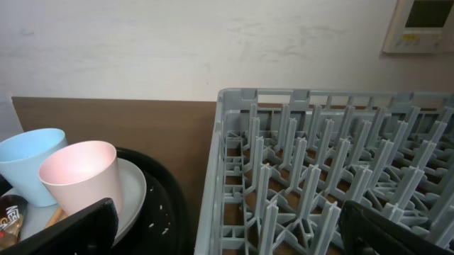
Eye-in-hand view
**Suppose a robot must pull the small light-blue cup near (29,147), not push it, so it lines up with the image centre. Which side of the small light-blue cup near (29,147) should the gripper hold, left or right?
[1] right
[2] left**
[1] right

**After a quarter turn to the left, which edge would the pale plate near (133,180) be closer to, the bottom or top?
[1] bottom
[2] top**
[1] bottom

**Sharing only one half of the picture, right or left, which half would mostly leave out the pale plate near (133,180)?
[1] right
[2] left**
[1] right

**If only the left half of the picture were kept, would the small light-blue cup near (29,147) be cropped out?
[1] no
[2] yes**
[1] no

